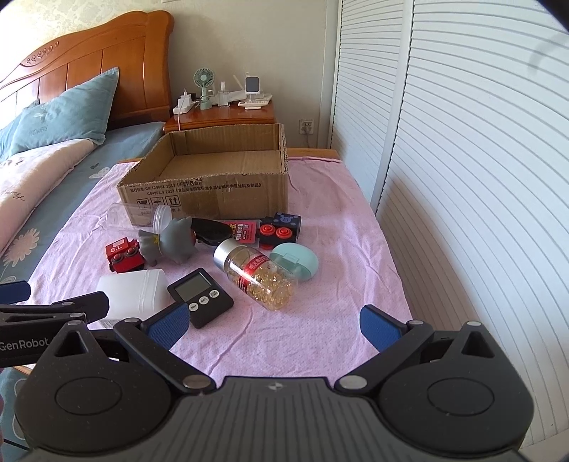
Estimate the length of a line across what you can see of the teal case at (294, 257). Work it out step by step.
Actual size ≈ 5.7 cm
Endpoints: (278, 245), (315, 273)
Size in the image = √((315 − 278)² + (273 − 245)²) = 46 px
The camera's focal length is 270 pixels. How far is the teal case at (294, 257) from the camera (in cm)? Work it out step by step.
Depth = focal length × actual size ÷ size in the image = 270 × 5.7 ÷ 46 = 33.5 cm
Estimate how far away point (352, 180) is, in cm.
49.0
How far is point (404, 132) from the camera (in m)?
0.57
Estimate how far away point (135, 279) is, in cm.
25.9
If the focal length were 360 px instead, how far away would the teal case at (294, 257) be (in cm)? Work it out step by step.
Depth = focal length × actual size ÷ size in the image = 360 × 5.7 ÷ 46 = 44.6 cm
